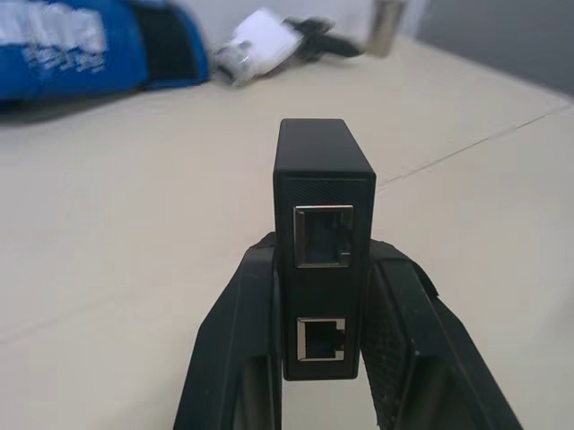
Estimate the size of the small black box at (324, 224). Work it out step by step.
Real size ≈ 7.2 cm
Edges: (324, 119), (324, 378)
Size in pixels = 378 - 119 = 259 px
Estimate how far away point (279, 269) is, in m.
0.076
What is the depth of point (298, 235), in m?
0.073
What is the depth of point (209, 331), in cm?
6.2
